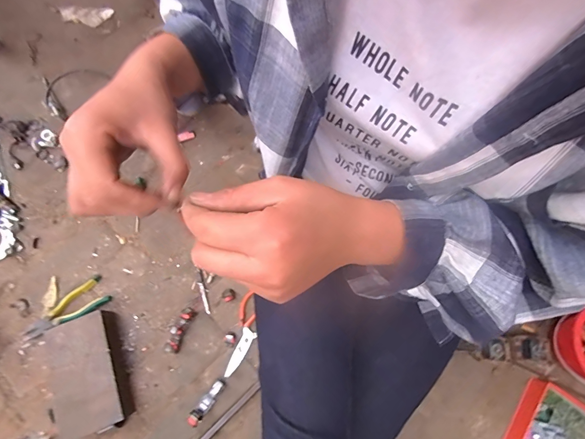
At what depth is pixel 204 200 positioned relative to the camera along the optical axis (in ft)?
0.701

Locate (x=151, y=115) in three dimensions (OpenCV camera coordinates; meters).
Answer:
(-0.104, -0.077, 0.239)

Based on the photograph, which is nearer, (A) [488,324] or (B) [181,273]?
(A) [488,324]

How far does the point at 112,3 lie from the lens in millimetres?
1025

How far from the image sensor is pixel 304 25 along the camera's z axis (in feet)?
0.612

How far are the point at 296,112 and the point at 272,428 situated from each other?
40.2 cm

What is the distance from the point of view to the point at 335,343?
452 mm

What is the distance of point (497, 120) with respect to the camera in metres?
0.182

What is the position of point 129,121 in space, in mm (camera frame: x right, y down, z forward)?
(-115, -69, 230)

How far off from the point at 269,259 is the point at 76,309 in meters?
0.719

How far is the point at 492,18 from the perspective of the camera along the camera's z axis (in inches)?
6.40

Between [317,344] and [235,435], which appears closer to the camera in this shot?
[317,344]

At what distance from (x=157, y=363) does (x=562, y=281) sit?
2.376 feet

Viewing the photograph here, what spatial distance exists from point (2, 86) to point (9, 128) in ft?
0.400

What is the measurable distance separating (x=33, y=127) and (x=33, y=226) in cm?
26.6

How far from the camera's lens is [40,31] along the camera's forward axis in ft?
3.078

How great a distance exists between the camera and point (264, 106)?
0.265 meters

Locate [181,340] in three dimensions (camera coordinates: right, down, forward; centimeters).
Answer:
(-24.3, 26.4, 71.9)

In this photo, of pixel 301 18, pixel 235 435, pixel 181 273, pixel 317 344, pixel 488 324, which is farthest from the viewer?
pixel 181 273

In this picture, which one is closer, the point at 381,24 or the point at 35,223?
the point at 381,24

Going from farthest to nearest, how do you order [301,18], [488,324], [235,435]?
[235,435] → [488,324] → [301,18]

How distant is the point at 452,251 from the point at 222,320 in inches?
23.88

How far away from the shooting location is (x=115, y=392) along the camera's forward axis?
0.635 metres
